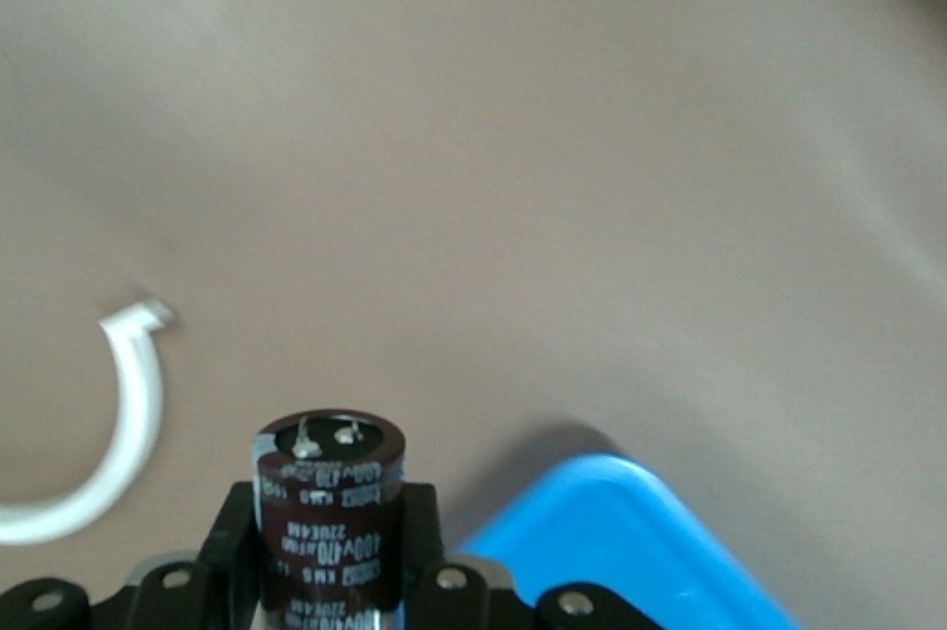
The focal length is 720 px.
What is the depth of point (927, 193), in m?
0.372
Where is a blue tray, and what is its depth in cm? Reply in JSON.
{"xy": [600, 520], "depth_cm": 39.4}
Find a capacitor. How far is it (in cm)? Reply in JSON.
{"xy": [326, 463], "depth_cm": 12.4}
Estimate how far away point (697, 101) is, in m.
0.371
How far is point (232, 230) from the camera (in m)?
0.386
